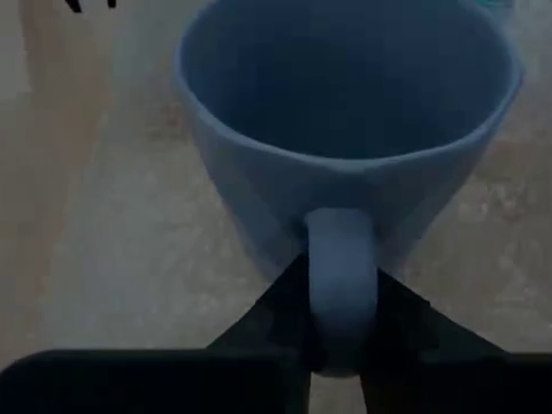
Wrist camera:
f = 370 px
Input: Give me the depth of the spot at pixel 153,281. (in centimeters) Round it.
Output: 18
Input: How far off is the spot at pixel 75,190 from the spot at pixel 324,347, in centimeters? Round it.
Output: 18
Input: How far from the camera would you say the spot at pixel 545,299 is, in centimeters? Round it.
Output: 16
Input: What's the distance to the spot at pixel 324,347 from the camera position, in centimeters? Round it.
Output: 8
